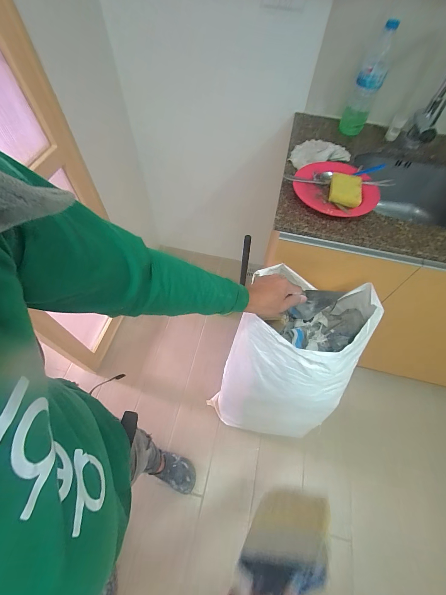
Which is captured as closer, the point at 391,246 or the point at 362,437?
the point at 391,246

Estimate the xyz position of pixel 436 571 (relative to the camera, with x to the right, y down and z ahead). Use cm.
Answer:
(77.5, 99.4, 96.0)

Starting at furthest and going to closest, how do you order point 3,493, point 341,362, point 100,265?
1. point 341,362
2. point 100,265
3. point 3,493

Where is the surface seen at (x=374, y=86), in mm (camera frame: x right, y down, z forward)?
(419, -583, 728)

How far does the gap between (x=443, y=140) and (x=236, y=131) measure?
73.3 cm

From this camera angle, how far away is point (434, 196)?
33.17 inches

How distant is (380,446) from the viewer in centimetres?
119.3

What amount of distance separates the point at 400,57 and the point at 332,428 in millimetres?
1339

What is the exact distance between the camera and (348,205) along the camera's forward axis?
64.6cm

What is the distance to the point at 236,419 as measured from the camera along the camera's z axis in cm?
110.5

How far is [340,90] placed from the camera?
0.838 meters

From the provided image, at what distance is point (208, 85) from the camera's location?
1081mm

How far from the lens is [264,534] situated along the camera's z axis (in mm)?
323

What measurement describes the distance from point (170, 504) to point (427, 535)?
3.307 feet

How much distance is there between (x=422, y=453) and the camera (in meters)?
1.144

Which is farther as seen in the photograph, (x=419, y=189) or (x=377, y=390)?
(x=377, y=390)

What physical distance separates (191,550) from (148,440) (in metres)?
0.532

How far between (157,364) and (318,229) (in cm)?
110.4

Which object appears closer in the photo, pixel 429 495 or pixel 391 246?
pixel 391 246

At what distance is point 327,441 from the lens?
3.937 feet

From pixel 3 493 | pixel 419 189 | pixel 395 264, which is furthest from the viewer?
pixel 419 189

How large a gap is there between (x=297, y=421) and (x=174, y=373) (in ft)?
2.300

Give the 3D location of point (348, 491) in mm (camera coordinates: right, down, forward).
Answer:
(534, 827, 1126)
